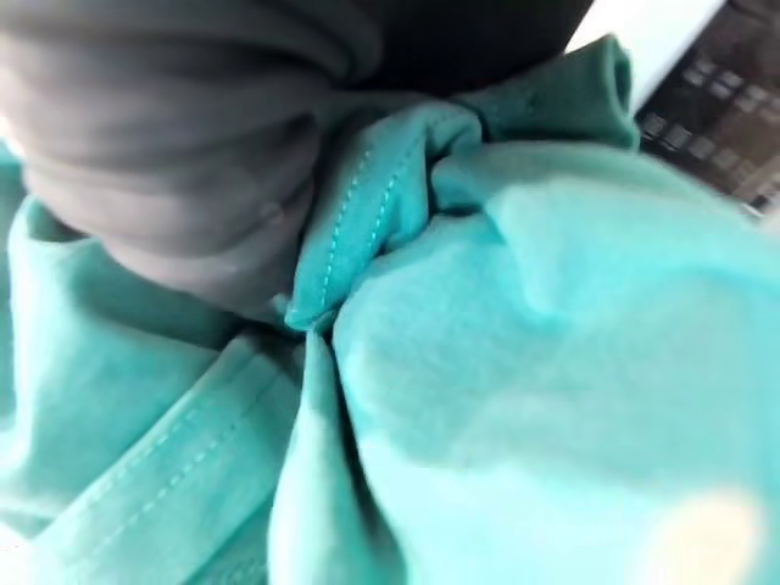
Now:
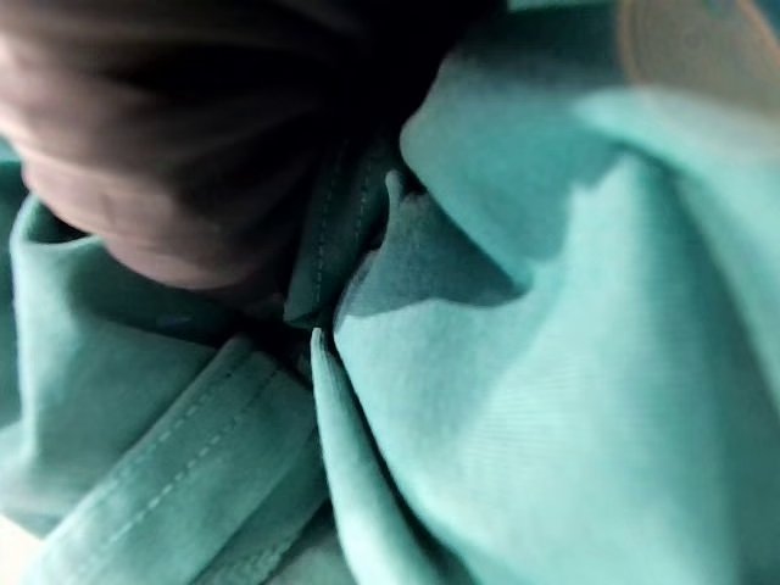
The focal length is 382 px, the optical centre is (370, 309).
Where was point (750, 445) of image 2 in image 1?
out of view
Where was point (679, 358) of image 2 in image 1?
out of view
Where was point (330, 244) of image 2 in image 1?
moved
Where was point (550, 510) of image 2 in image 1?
out of view
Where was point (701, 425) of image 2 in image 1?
out of view
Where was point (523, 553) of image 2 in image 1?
out of view
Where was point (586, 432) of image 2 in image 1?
out of view
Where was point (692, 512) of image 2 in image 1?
out of view
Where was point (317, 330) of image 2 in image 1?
on the gripper
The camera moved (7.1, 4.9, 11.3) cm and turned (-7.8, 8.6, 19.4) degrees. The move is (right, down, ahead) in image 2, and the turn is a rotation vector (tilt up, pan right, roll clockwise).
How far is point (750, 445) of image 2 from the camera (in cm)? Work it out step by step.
Match in image 1: out of view, so can't triangulate
Depth ~ 6.0 cm
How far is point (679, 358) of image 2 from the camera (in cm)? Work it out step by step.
Match in image 1: out of view, so can't triangulate
Depth ~ 6.6 cm
